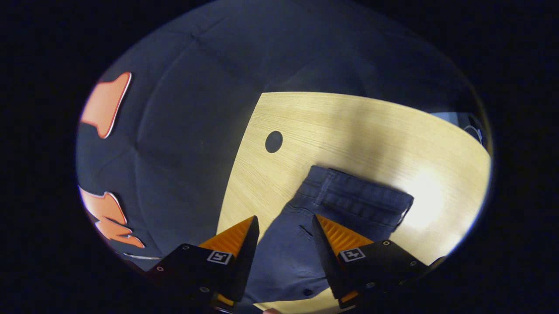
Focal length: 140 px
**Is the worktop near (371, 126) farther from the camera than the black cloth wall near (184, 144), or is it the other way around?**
the black cloth wall

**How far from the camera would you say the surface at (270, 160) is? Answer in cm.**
31.7cm

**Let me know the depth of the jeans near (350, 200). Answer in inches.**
7.1in

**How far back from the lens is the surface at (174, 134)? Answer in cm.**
24.8cm

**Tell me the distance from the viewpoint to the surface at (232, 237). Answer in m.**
0.099m

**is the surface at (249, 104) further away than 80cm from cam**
no

